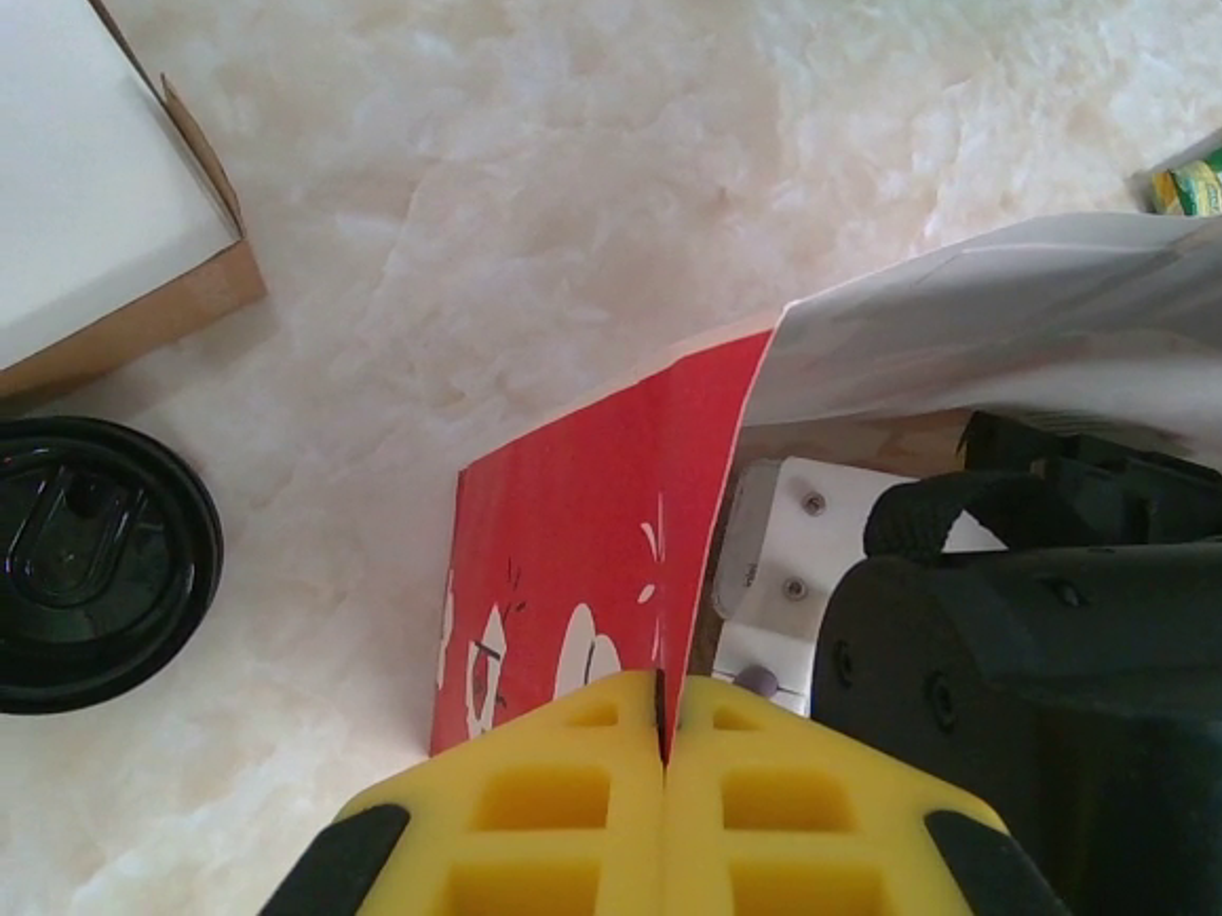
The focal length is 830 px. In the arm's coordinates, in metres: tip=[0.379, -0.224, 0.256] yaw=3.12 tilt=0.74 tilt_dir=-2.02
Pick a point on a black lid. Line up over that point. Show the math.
Black lid: at (110, 526)
Going straight down, the gripper lands at: (446, 626)
Gap right in the image ≈ -0.109 m
Gap up in the image ≈ 0.033 m
Image right, in the arm's axes = (cos(yaw), sin(yaw)) = (cos(3.12), sin(3.12)) = (-1.000, 0.022)
Image up, in the arm's axes = (-sin(yaw), cos(yaw)) = (-0.022, -1.000)
Move = gap right × image right + gap up × image up = -0.109 × (-1.000, 0.022) + 0.033 × (-0.022, -1.000) = (0.108, -0.035) m
Goal = tip + move = (0.379, -0.224) + (0.108, -0.035) = (0.487, -0.259) m
Length of the move = √(0.108² + (-0.035)²) = 0.114 m
Lined up before moving (within 0.02 m)? 0.114 ≥ 0.02, so no
